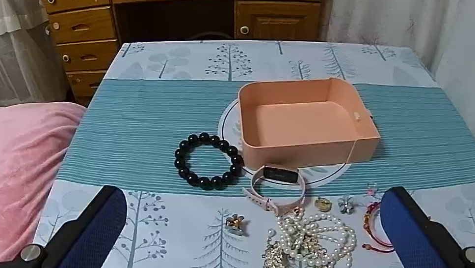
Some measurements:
Suppose the length of the pink tray at (294, 123) minus the length of the pink watch came out above zero. Must something have gone wrong?
(1) yes
(2) no
2
If held right in front of the wrist camera, which would block less of the view, the pink watch or the pink tray at (294, 123)?
(1) the pink watch
(2) the pink tray
1
